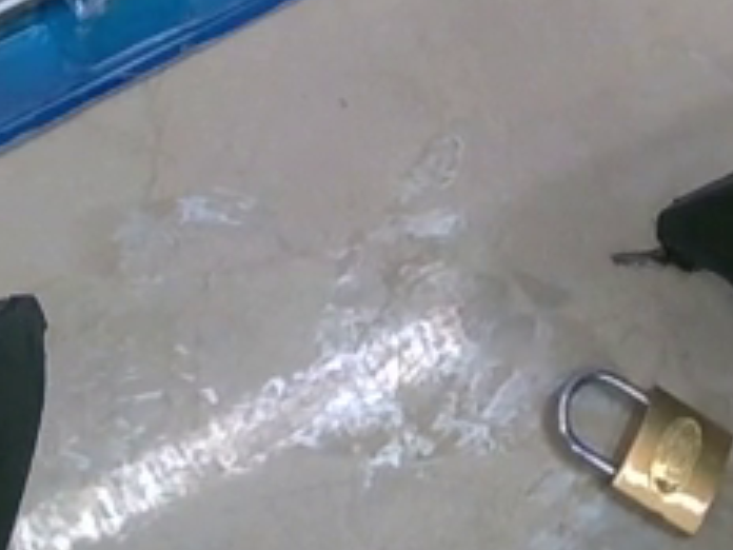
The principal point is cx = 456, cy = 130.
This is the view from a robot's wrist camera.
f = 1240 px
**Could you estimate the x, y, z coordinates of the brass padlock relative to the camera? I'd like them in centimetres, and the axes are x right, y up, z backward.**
(6.9, -10.1, -38.4)

